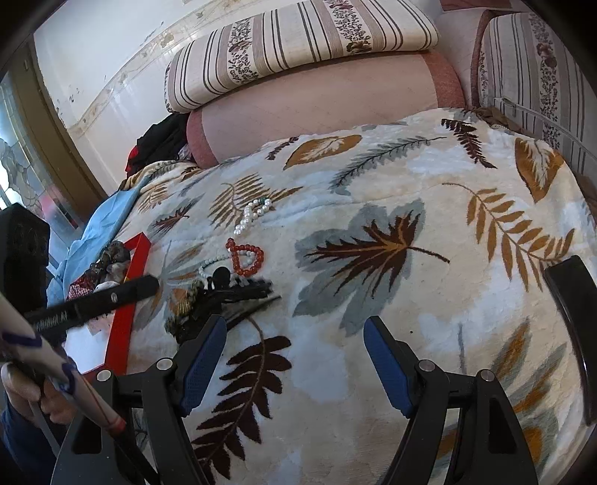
**From where the camera sits, does the spot at 342,72 lie nearer than the spot at 332,180? Yes or no?**
no

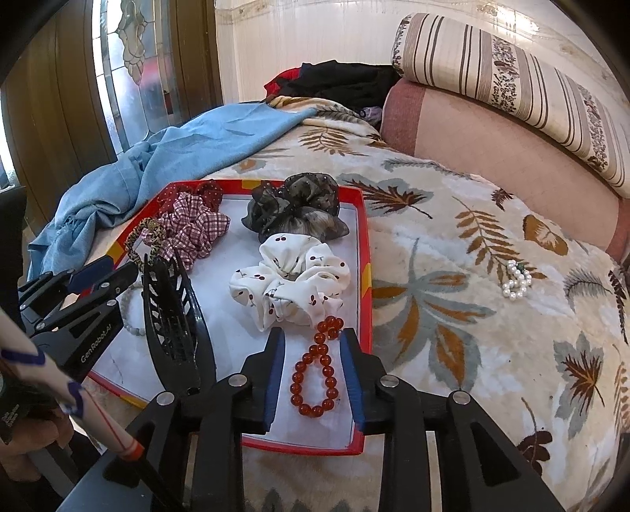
**From where the camera sits, does the spot at 234,313 lie nearer than the spot at 325,162? Yes or no?**
yes

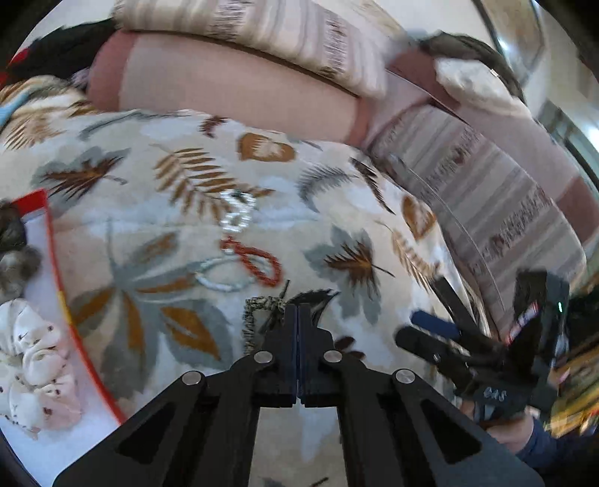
**From where the camera sits, does the spot at 425,150 lie nearer than the spot at 109,333? Yes or no?**
no

